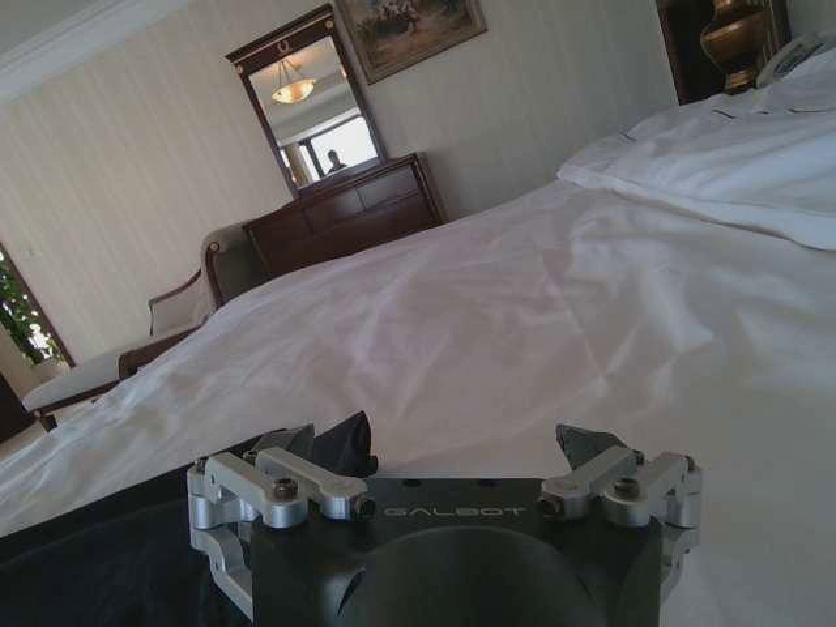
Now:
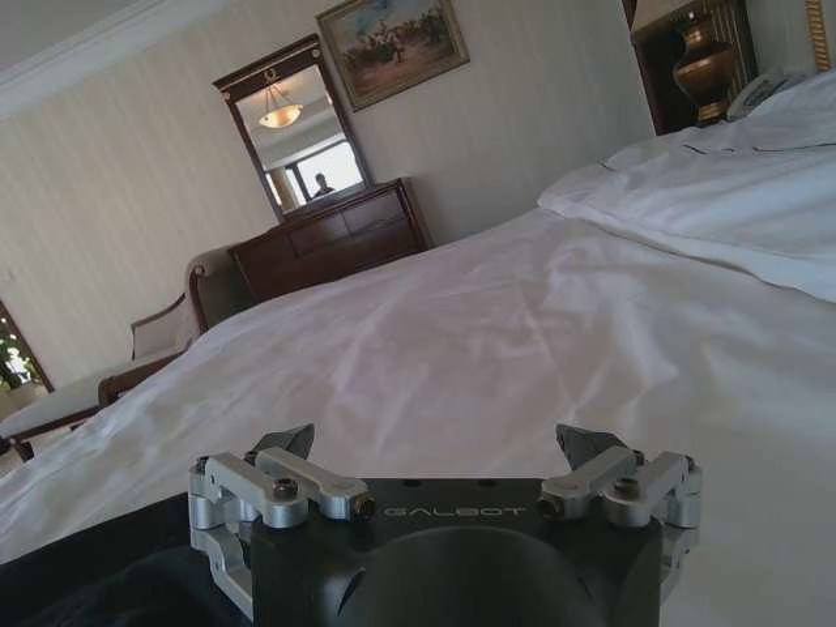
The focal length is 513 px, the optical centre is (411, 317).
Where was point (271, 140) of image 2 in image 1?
[284, 115]
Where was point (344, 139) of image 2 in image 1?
[358, 113]
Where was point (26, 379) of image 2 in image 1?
[48, 354]
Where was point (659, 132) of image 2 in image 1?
[683, 102]
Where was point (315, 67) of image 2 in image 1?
[329, 38]
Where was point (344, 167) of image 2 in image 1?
[358, 143]
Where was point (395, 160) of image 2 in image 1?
[410, 134]
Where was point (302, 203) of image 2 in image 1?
[316, 179]
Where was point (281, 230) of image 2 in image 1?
[296, 206]
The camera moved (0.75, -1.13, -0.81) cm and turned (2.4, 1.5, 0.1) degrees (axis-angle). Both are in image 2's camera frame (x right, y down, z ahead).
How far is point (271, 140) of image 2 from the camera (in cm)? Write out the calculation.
Same point in image 1: (284, 115)
Lens distortion: small
Corrected for the turn = (284, 115) rotated by (-2.4, -1.5, -0.1) degrees = (271, 138)
Parallax in y = 138 - 140 = -2 px, too small to triangulate
Depth: about 337.8 cm
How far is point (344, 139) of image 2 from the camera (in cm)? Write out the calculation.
Same point in image 1: (358, 113)
Lens distortion: small
Corrected for the turn = (358, 113) rotated by (-2.4, -1.5, -0.1) degrees = (345, 137)
Parallax in y = 137 - 139 = -2 px, too small to triangulate
Depth: about 333.5 cm
